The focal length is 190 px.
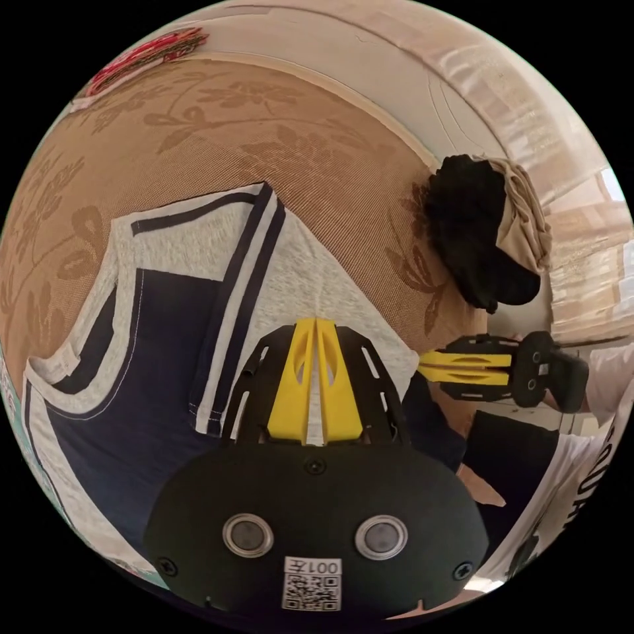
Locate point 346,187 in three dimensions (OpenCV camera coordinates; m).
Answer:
(0.040, -0.200, 0.232)

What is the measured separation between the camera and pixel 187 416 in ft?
0.43

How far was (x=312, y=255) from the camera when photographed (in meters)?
0.18

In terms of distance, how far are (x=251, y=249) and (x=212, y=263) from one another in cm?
3.9

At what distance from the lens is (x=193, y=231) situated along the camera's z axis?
0.463ft

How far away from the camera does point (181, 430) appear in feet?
0.42

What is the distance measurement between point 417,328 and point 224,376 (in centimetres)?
27.0

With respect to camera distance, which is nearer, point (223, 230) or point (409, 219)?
point (223, 230)

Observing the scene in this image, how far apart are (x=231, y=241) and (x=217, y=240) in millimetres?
14

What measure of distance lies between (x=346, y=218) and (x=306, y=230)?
77mm

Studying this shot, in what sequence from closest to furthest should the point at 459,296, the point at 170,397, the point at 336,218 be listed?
the point at 170,397, the point at 336,218, the point at 459,296

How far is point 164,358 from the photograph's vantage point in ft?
0.42

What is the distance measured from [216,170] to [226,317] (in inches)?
7.14

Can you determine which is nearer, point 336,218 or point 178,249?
point 178,249

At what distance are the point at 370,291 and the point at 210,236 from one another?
0.638 ft

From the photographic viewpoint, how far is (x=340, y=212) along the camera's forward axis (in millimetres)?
223

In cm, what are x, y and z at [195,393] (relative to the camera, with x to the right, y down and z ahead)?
(-11.1, 6.4, 13.8)

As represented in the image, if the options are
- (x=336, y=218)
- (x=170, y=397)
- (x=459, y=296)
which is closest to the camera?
(x=170, y=397)

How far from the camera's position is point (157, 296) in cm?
12.8

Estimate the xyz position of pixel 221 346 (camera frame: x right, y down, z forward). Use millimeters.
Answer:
(-87, 21, 150)

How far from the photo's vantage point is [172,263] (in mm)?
133

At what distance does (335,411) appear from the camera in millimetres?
69

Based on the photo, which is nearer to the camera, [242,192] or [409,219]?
[242,192]
